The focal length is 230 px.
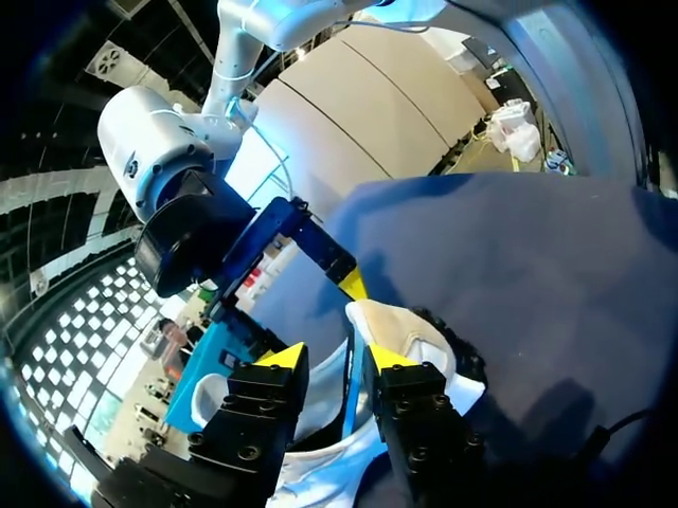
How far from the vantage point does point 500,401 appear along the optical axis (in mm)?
109

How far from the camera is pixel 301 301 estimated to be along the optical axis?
1.881 feet

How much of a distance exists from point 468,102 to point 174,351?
191.96 inches

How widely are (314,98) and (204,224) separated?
2.184 meters

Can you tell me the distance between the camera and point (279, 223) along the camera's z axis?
0.502 feet

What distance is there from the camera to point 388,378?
7.7 cm

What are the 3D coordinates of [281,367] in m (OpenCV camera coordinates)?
(-0.024, 0.046, 0.085)

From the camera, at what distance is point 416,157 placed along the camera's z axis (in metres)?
2.060

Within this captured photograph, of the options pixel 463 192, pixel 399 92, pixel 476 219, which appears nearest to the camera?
pixel 476 219

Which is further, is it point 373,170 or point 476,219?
point 373,170

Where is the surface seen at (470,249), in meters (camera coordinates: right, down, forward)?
(0.165, -0.012, 0.241)

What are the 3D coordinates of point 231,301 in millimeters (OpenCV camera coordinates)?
(-98, 39, 188)

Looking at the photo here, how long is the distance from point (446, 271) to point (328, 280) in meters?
0.311

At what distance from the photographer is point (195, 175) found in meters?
0.136

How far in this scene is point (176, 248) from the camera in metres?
0.093

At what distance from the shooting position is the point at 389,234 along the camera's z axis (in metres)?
0.439

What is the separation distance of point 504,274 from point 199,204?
0.264 metres

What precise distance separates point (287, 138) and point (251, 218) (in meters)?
2.017

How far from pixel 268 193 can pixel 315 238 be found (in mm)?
1810

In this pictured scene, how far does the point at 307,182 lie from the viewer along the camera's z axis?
2.009 metres

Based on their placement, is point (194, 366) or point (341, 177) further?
point (341, 177)

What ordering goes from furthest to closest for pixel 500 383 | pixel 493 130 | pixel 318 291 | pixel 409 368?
pixel 493 130
pixel 318 291
pixel 500 383
pixel 409 368

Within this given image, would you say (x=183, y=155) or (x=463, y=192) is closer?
(x=183, y=155)
